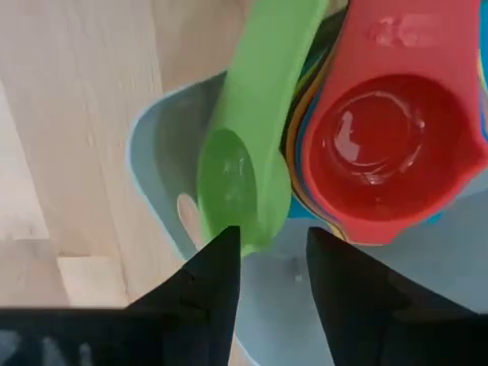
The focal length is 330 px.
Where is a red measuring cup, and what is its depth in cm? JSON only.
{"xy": [397, 150], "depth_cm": 13.1}
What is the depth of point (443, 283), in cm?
16.5
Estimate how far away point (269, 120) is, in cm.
10.2
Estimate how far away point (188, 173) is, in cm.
14.7
